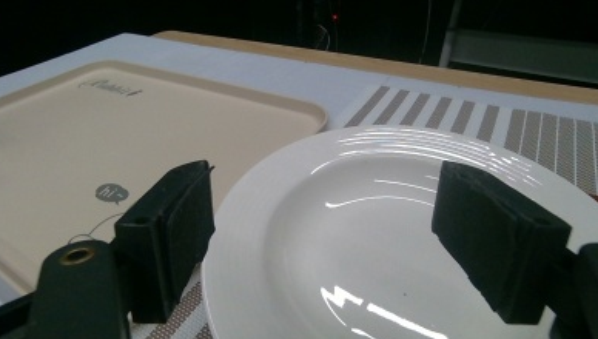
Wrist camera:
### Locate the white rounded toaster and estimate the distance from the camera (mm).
I can't see the white rounded toaster here.

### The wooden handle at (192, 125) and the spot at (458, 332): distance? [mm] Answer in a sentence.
I can't see the wooden handle here.

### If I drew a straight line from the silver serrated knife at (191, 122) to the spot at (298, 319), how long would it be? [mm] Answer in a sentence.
I can't see the silver serrated knife here.

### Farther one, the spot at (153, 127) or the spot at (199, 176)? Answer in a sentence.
Of the spot at (153, 127) and the spot at (199, 176), the one with the larger depth is the spot at (153, 127).

